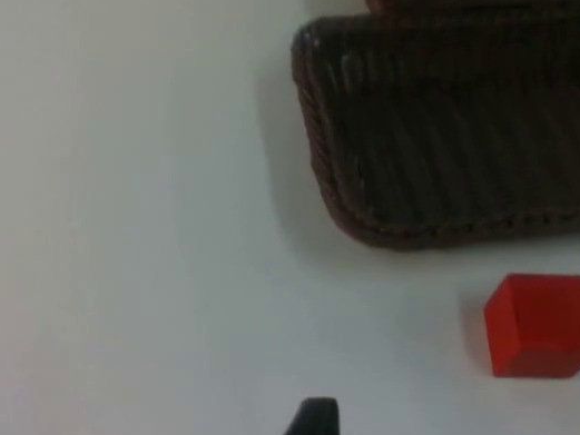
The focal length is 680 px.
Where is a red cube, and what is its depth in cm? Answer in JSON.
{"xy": [540, 317], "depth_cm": 39.2}
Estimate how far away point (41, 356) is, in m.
0.39
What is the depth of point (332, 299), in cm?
43.5
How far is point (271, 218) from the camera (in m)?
0.46
